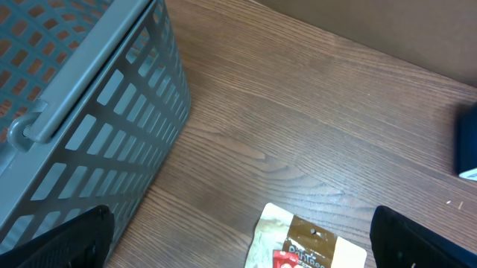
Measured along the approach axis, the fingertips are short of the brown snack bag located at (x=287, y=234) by 0.177 m.
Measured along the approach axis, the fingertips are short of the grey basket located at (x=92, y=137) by 0.094 m.
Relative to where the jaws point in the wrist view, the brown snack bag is 0.209 m down.
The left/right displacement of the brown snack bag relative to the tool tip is 0.069 m right.
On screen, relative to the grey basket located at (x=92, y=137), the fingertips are lower.
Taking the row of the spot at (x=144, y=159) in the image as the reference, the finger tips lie below it.
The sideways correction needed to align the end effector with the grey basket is 0.112 m left.
